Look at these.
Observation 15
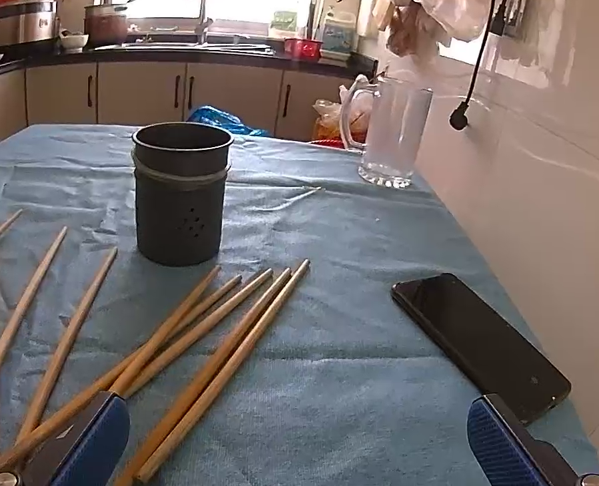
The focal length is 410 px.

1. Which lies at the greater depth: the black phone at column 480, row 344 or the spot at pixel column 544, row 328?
spot at pixel column 544, row 328
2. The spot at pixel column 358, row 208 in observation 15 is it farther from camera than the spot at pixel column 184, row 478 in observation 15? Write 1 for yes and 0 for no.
1
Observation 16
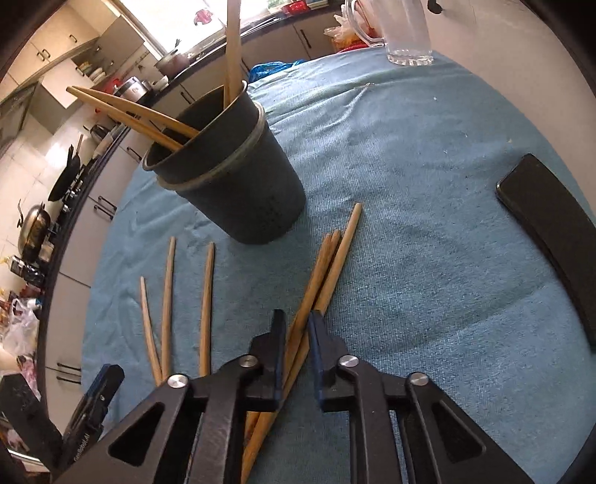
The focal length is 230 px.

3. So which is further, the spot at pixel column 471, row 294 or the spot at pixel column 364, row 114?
spot at pixel column 364, row 114
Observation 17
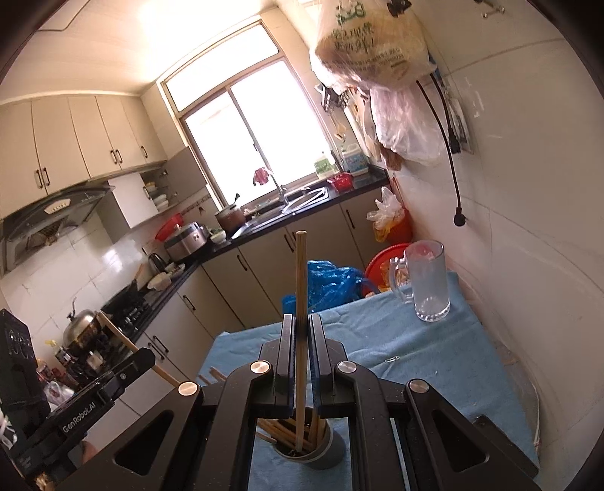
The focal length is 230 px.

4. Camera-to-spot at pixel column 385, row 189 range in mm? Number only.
1077
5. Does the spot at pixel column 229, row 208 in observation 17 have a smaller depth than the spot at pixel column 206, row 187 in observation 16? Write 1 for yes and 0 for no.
0
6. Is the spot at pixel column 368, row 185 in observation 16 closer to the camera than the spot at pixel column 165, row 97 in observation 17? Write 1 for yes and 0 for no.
1
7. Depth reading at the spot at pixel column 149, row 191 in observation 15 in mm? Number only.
296
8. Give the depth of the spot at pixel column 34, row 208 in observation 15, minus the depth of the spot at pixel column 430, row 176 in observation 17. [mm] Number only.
-261
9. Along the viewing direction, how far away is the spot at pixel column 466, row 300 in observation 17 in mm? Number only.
649
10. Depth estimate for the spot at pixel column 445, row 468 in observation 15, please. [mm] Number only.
195
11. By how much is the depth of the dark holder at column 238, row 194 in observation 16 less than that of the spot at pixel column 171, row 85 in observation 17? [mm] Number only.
1437
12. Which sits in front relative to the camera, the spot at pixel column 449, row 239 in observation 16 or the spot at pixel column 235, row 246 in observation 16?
spot at pixel column 449, row 239 in observation 16
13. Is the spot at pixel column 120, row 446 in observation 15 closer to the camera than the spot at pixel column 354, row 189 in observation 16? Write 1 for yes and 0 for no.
1
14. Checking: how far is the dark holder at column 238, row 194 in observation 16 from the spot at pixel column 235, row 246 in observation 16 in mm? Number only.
68
